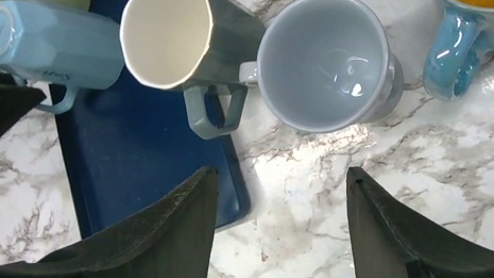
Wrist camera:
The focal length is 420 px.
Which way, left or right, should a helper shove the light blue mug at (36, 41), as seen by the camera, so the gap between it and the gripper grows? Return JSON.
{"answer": "left"}
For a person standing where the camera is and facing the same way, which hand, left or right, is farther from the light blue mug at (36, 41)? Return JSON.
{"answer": "right"}
